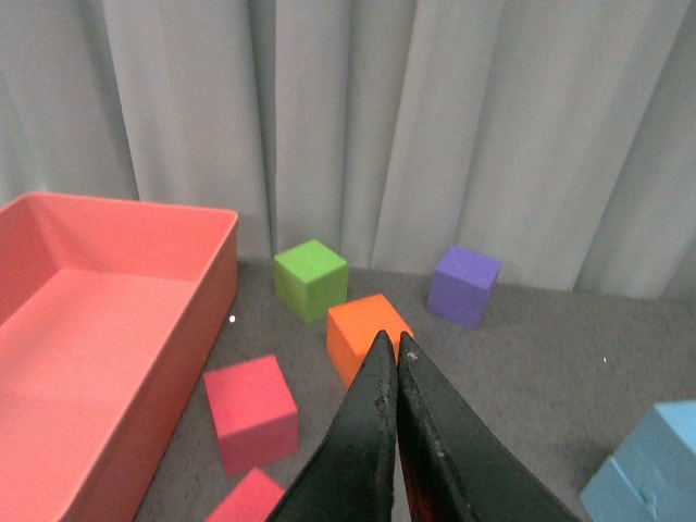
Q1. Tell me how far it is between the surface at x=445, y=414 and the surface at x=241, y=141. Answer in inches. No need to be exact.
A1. 19 inches

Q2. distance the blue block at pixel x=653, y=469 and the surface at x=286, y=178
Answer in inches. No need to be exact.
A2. 17 inches

